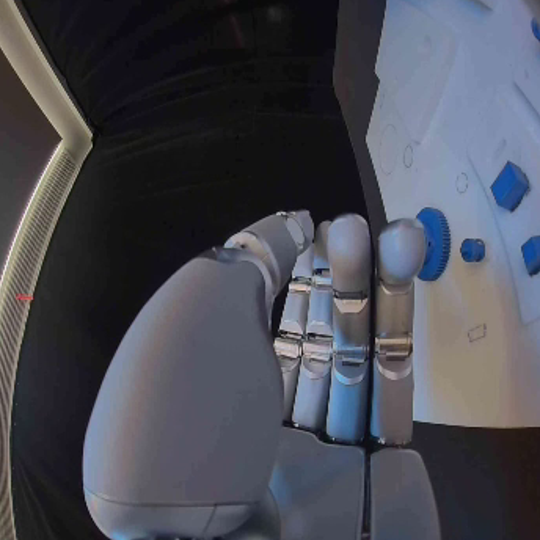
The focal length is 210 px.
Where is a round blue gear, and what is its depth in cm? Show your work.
Location: (435, 222)
Endpoints: (432, 207), (434, 280)
Size in pixels = √((434 - 432)² + (280 - 207)²) = 73 px
True size ≈ 5.5 cm
Distance from the camera = focal length × true size / size in pixels = 210 × 5.5 / 73 = 15.8 cm
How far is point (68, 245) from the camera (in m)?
0.90
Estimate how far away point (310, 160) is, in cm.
75.0
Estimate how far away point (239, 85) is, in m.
0.91
